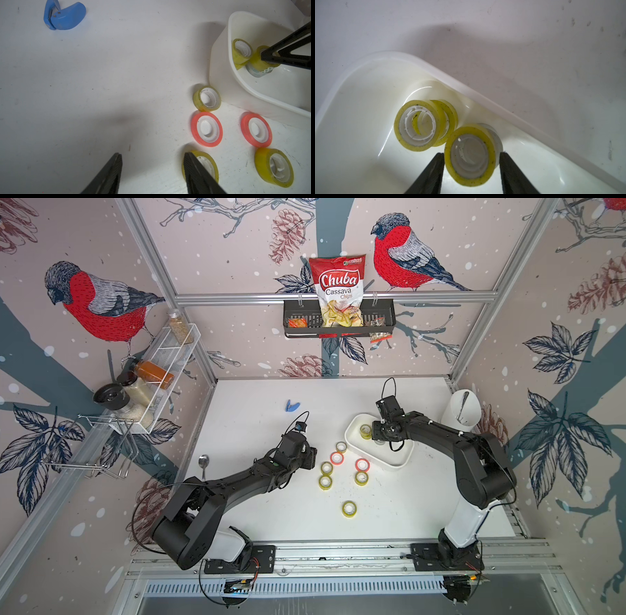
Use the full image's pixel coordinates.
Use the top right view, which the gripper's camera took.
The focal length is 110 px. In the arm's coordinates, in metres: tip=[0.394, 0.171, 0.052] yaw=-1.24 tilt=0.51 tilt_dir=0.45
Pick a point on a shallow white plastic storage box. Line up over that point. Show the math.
Shallow white plastic storage box: pixel (365, 67)
Where the gripper would land: (471, 153)
Gap right in the image ≈ -0.075 m
Gap up in the image ≈ 0.069 m
Image right, in the arm's axes = (cos(yaw), sin(yaw)) = (cos(-1.24), sin(-1.24)) = (0.325, -0.946)
Image up, in the arm's axes = (-sin(yaw), cos(yaw)) = (0.946, 0.325)
Move = gap right × image right + gap up × image up = -0.075 × (0.325, -0.946) + 0.069 × (0.946, 0.325) = (0.041, 0.093) m
Goal = tip + move = (0.394, 0.171) + (0.041, 0.093) = (0.435, 0.264) m
Distance to move = √(0.041² + 0.093²) = 0.102 m
Already lined up (within 0.02 m)? 0.102 ≥ 0.02, so no
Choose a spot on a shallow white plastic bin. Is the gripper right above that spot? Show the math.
Shallow white plastic bin: pixel (356, 134)
Where the gripper would land: (471, 153)
Gap right in the image ≈ -0.112 m
Gap up in the image ≈ 0.014 m
Image right, in the arm's axes = (cos(yaw), sin(yaw)) = (cos(-1.24), sin(-1.24)) = (0.325, -0.946)
Image up, in the arm's axes = (-sin(yaw), cos(yaw)) = (0.946, 0.325)
Move = gap right × image right + gap up × image up = -0.112 × (0.325, -0.946) + 0.014 × (0.946, 0.325) = (-0.023, 0.111) m
Goal = tip + move = (0.394, 0.171) + (-0.023, 0.111) = (0.371, 0.282) m
Distance to move = √((-0.023)² + 0.111²) = 0.113 m
Lined up (within 0.02 m)? 0.113 ≥ 0.02, so no
